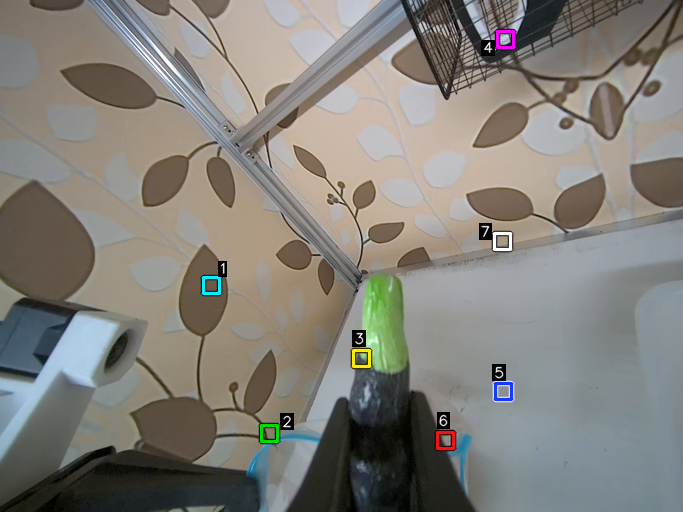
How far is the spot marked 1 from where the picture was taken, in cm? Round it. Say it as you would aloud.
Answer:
Fifty-eight centimetres.
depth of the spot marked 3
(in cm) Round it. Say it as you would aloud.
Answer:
Nine centimetres.
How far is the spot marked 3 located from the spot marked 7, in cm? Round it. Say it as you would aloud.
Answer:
Fifty-five centimetres.
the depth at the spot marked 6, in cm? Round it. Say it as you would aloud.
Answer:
Thirty-three centimetres.
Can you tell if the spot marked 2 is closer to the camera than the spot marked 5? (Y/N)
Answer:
N.
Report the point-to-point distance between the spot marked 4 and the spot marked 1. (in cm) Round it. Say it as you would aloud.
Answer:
Fifty-six centimetres.
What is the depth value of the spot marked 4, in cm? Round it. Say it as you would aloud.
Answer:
Twenty-two centimetres.
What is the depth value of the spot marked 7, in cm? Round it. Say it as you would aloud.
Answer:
Fifty-four centimetres.
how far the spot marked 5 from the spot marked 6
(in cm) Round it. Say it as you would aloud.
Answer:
Eleven centimetres.
